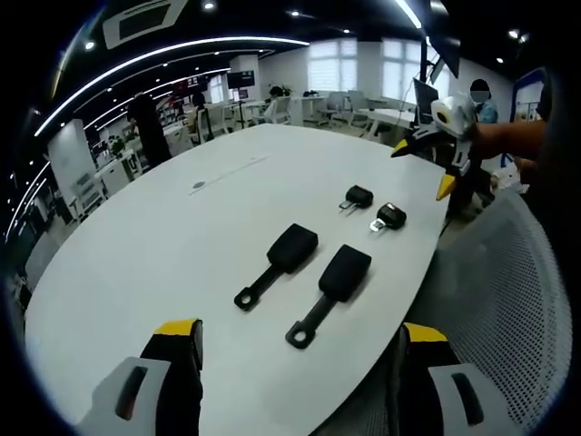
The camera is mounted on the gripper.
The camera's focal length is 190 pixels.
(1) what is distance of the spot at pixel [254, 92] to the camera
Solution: 4.150 metres.
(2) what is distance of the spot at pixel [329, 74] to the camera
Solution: 3.615 metres.
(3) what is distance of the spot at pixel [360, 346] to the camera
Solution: 0.198 metres.
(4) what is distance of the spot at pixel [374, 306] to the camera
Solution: 0.235 metres.
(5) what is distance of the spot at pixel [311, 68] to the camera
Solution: 3.668 metres.
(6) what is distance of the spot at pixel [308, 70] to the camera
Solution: 3.709 metres.
